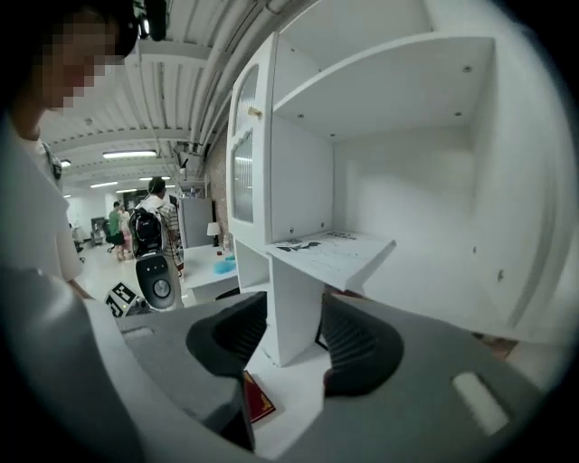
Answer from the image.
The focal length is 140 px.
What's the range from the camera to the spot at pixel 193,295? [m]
0.936m from the camera.
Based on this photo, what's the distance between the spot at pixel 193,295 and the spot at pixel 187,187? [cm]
242.1cm
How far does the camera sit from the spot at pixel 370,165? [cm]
Around 32.9cm.
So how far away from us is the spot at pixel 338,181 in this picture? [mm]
The spot at pixel 338,181 sits about 411mm away.
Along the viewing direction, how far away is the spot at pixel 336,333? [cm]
Somewhere near 7.1cm.
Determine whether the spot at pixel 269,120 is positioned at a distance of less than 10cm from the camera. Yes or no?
no
